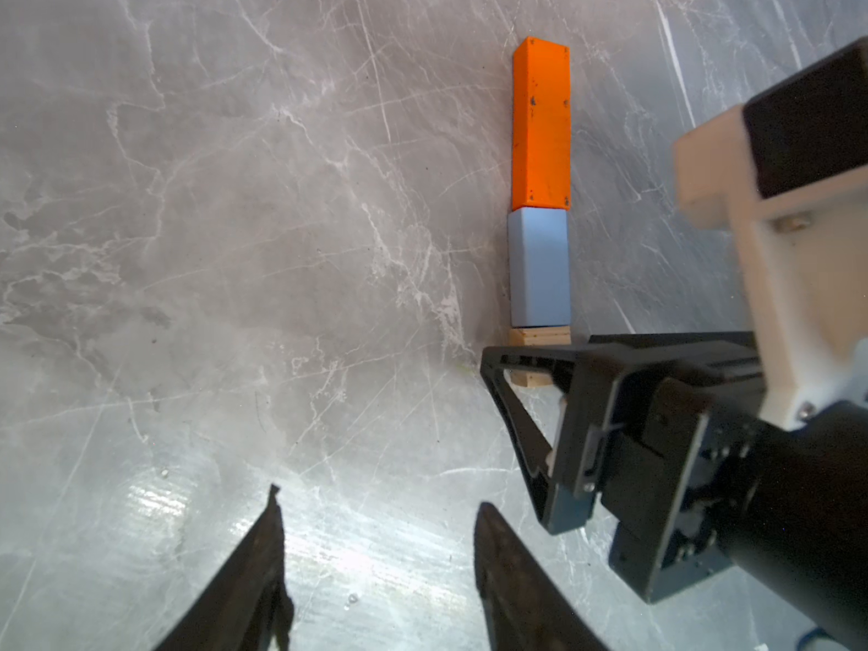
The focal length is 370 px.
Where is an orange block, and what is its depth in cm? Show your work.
Location: (542, 60)
Opposite edges: (541, 207), (542, 40)
Span in the image = √((542 − 541)² + (207 − 40)²) = 167 px
Physical span ≈ 8.8 cm
Depth = focal length × physical span / span in the image = 370 × 8.8 / 167 = 19.5 cm
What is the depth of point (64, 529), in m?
0.151
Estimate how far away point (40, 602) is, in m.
0.148
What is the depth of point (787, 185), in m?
0.096
